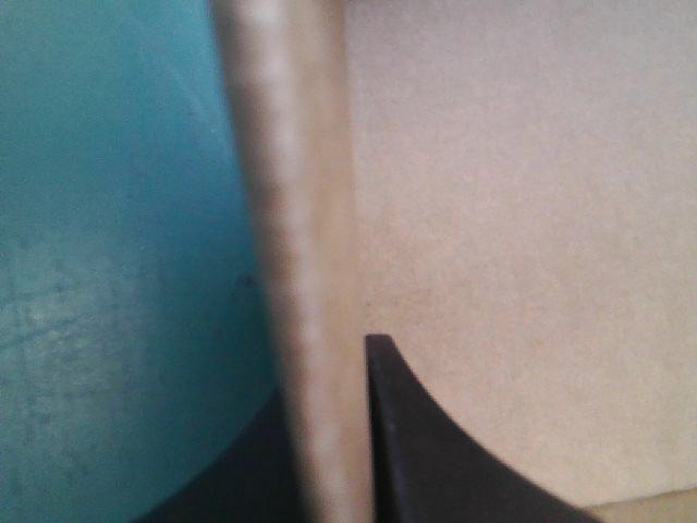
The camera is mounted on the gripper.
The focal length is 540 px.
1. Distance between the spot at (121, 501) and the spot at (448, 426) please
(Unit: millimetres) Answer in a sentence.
The Euclidean distance from the spot at (121, 501) to the spot at (448, 426) measures 141 millimetres.
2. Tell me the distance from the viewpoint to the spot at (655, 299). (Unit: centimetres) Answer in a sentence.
The spot at (655, 299) sits 19.0 centimetres from the camera.
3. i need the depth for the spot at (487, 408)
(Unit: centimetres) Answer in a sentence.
In this image, the depth of the spot at (487, 408) is roughly 18.8 centimetres.
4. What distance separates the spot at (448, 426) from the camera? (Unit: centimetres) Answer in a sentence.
Along the camera's viewing axis, the spot at (448, 426) is 8.0 centimetres out.
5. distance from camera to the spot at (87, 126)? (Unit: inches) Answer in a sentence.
Relative to the camera, the spot at (87, 126) sits at a depth of 6.8 inches.
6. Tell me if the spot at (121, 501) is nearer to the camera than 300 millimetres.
yes
